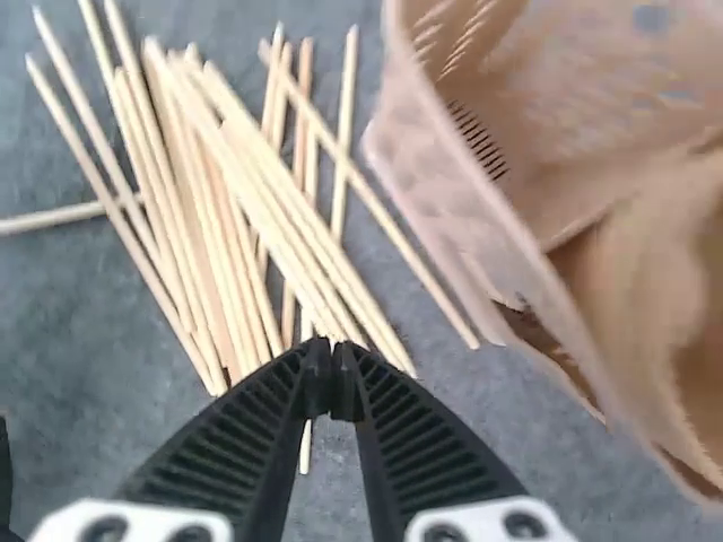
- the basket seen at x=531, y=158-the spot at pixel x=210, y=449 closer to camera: The spot at pixel x=210, y=449
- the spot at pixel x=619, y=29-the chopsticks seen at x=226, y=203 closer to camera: The spot at pixel x=619, y=29
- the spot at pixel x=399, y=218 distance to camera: 27 cm
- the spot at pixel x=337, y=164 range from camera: 27 cm
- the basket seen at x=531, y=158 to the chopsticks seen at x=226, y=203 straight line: 16 cm
